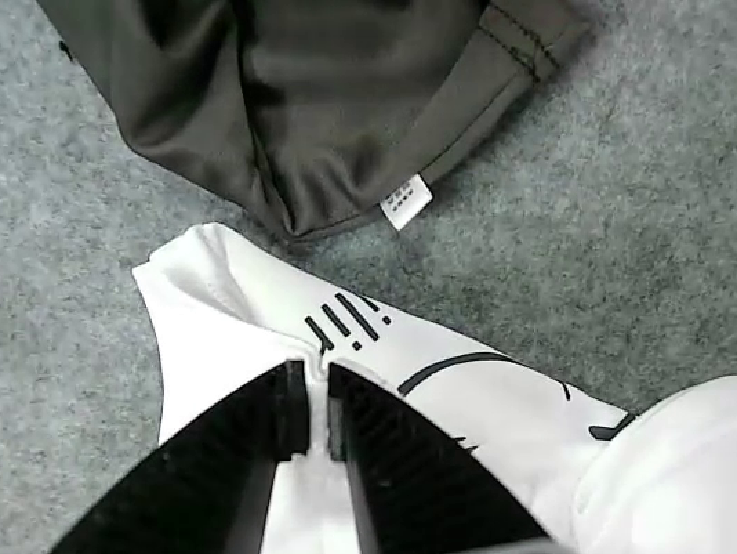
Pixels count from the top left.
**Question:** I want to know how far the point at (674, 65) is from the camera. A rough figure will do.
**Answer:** Seen from the camera, the point at (674, 65) lies at a depth of 8 inches.

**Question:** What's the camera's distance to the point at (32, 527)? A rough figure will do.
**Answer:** In camera coordinates, the point at (32, 527) has a depth of 8 inches.

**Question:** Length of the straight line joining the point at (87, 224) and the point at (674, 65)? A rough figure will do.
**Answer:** Measured in 3D, the distance from the point at (87, 224) to the point at (674, 65) is 8 inches.

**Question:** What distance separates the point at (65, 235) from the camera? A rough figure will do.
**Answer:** In this image, the depth of the point at (65, 235) is roughly 8 inches.

